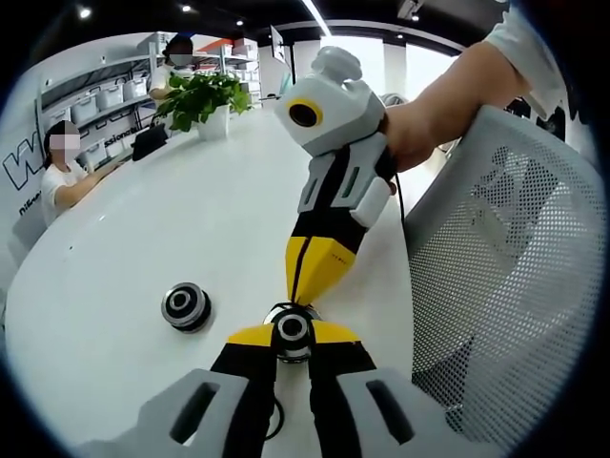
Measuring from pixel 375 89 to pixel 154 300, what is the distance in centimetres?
546.3

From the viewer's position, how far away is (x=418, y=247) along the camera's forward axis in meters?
0.210

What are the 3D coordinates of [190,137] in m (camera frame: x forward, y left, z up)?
(0.805, 0.551, 0.465)

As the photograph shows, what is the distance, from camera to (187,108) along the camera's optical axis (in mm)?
540

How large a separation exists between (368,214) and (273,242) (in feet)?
0.394

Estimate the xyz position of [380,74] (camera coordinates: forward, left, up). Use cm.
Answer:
(353.2, -191.8, 384.0)

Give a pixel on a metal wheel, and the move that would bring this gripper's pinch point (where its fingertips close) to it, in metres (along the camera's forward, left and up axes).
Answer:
[292,326], offset (0.011, 0.010, -0.005)

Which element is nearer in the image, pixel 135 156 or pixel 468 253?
pixel 468 253

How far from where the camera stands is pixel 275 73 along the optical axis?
3.918 meters

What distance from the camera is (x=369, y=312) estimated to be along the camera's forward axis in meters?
0.148

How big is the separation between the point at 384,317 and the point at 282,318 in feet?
0.267

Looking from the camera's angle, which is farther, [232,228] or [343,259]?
[232,228]

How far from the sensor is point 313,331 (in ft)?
0.327

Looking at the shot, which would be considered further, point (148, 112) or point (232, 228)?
point (148, 112)

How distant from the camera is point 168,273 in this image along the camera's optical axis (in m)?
0.182

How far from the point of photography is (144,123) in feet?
5.878

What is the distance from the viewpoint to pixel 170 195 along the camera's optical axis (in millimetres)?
328

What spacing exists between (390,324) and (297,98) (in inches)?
7.28
